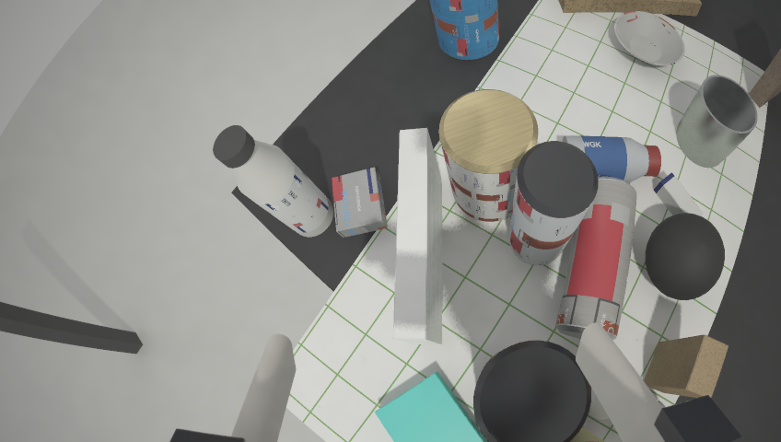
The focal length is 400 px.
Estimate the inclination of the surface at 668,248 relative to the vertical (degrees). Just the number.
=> 40
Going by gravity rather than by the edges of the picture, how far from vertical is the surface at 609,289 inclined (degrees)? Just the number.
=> 76
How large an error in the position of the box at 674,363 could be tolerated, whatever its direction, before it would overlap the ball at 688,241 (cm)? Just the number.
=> 3
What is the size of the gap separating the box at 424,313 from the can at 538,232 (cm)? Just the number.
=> 6
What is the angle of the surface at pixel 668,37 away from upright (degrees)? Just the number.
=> 47
